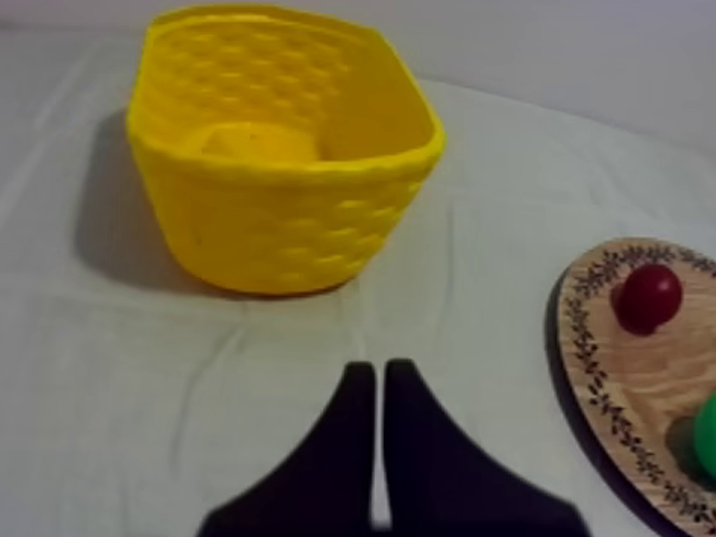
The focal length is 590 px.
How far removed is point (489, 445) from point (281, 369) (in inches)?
5.21

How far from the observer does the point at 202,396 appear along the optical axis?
1.048 feet

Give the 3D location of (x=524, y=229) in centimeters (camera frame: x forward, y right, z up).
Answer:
(50.5, 14.7, 3.4)

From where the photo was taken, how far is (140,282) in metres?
0.371

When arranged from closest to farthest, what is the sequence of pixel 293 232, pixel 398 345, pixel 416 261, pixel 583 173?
pixel 293 232 → pixel 398 345 → pixel 416 261 → pixel 583 173

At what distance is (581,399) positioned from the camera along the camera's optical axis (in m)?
0.357

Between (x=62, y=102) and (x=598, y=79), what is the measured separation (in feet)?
2.035

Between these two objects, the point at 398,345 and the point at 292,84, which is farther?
the point at 292,84

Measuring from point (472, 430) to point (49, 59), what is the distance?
0.582 meters

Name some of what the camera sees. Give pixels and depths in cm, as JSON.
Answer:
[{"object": "banana", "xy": [254, 143], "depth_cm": 49.4}]

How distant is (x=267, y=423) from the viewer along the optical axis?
315 mm

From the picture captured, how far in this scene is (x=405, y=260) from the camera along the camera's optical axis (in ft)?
1.462

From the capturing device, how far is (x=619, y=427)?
34.8 cm

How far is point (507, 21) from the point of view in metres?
0.629

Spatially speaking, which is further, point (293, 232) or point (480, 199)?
point (480, 199)

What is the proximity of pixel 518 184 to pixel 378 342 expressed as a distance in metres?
0.266

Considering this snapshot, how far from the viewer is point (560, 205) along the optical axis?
1.804 feet

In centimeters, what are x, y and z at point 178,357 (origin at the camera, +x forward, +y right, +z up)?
(33.6, -10.7, -5.3)
